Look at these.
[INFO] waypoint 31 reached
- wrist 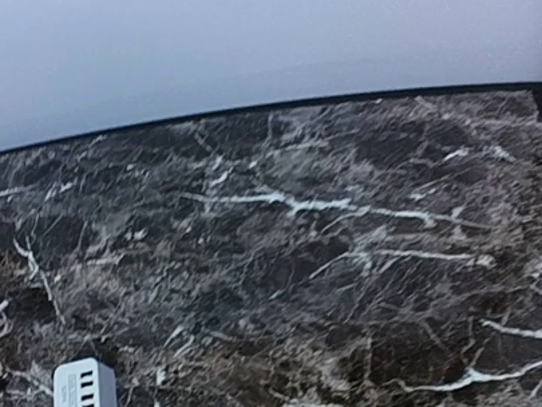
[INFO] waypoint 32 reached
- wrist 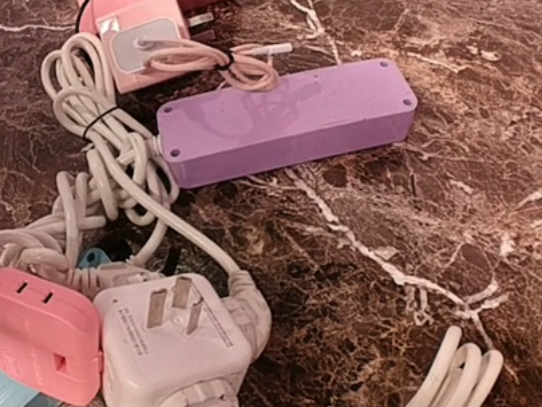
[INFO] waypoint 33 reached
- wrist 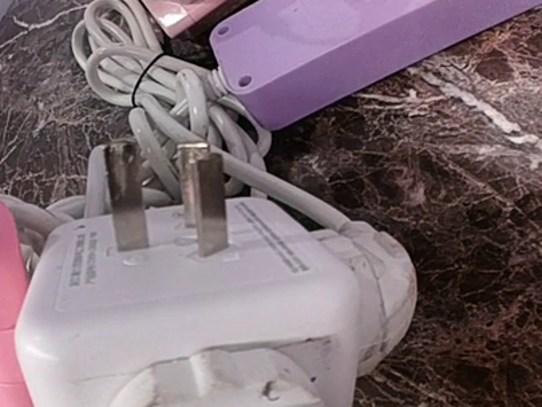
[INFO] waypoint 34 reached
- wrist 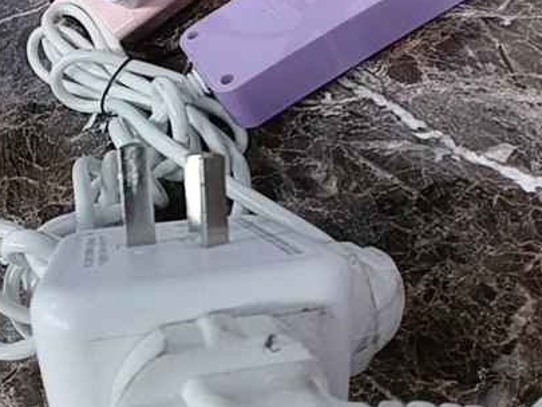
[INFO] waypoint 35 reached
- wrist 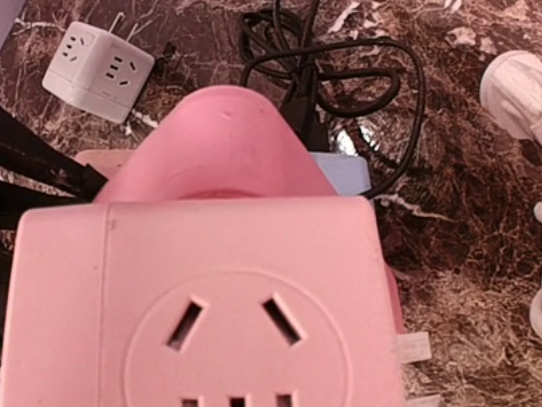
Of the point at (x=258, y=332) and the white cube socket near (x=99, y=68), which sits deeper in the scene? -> white cube socket near (x=99, y=68)
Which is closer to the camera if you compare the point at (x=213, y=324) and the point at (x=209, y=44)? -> point at (x=213, y=324)
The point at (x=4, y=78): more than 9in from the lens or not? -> Yes
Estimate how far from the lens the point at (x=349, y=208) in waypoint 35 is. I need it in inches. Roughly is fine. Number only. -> 3
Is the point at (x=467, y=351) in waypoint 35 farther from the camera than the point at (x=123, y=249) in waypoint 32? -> No
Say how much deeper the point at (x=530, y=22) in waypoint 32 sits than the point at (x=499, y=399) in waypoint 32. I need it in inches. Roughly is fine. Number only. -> 5
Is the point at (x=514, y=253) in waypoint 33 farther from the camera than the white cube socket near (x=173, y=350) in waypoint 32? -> No
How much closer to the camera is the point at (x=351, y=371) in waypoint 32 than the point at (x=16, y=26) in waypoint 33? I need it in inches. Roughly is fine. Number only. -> 9
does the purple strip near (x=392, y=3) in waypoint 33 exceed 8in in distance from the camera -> No
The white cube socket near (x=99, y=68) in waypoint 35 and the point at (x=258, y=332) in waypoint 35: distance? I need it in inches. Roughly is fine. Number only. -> 11
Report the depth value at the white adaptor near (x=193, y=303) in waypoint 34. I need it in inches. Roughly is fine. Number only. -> 3
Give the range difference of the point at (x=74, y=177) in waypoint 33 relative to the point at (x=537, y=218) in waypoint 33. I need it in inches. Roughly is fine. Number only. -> 5
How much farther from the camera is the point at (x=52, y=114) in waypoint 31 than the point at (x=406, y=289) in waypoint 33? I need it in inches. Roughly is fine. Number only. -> 21
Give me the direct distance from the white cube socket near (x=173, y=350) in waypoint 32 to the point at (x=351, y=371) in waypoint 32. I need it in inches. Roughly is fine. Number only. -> 4
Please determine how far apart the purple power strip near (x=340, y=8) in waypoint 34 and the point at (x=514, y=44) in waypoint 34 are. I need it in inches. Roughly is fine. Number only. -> 3
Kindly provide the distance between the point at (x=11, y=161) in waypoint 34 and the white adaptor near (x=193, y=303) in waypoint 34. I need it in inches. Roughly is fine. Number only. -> 11
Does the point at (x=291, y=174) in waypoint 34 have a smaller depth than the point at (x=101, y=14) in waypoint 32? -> Yes
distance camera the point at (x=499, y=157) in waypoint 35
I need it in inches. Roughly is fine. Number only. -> 8
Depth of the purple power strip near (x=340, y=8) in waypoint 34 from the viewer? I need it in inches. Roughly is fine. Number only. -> 7
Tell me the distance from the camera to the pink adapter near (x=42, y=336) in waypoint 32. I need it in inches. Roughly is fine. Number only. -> 6
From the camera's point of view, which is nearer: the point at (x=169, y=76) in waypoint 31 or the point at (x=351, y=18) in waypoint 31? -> point at (x=351, y=18) in waypoint 31
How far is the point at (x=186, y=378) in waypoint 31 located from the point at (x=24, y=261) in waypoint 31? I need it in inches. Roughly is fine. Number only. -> 11
